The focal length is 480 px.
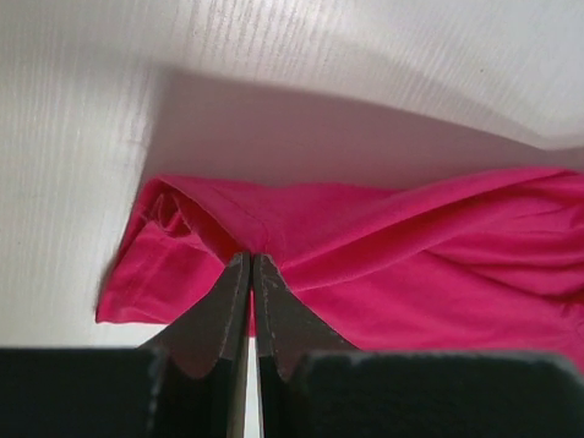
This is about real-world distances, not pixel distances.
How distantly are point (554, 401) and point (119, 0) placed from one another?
216mm

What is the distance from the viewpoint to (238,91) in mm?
239

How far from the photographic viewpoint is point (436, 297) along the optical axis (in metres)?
0.365

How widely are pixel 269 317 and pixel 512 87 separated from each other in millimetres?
254

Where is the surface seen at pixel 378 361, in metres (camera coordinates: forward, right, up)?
(0.034, 0.006, -0.010)

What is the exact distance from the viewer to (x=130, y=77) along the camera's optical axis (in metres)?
0.219

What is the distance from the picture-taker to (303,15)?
226 millimetres

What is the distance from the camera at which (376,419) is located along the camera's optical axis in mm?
31

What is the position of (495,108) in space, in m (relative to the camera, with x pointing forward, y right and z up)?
(0.294, 0.119, 0.066)

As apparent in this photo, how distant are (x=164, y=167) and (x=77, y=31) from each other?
80 millimetres

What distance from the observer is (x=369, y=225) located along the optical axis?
0.946 ft

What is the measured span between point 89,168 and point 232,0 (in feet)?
0.359

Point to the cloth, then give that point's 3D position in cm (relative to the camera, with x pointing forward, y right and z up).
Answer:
[377,242], at (30.3, 5.1, -1.5)

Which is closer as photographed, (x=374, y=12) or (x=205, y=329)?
(x=205, y=329)

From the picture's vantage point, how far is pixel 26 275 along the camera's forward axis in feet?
0.880

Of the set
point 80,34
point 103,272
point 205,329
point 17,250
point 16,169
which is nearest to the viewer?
point 205,329

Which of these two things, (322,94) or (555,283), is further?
(555,283)

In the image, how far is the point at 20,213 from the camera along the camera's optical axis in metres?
0.243
